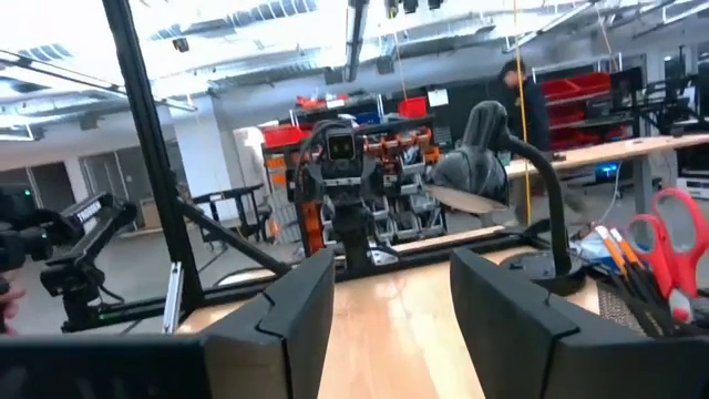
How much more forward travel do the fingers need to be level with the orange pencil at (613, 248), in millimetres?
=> roughly 225 mm
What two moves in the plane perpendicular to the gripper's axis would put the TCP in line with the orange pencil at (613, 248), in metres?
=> right: 0.25 m, down: 0.12 m
